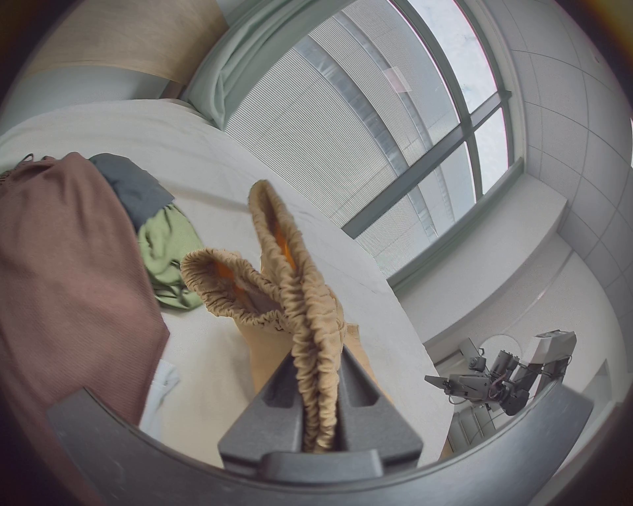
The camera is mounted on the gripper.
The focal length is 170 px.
Who's farther from the camera here, the surface at [446, 214] or the surface at [295, 100]? Answer: Between the surface at [446, 214] and the surface at [295, 100], the greater distance from the camera belongs to the surface at [446, 214].
The surface at [400, 143] or the surface at [442, 210]: which one is nearer the camera? Answer: Between the surface at [400, 143] and the surface at [442, 210], the one closer to the camera is the surface at [400, 143].
How far apart are the surface at [400, 143] and the surface at [295, 100] in real space, point to point? Answer: The vector from the surface at [400, 143] to the surface at [295, 100] has a length of 861mm.
the depth at the surface at [400, 233]? Answer: From the look of it, the surface at [400, 233] is 1644mm from the camera.
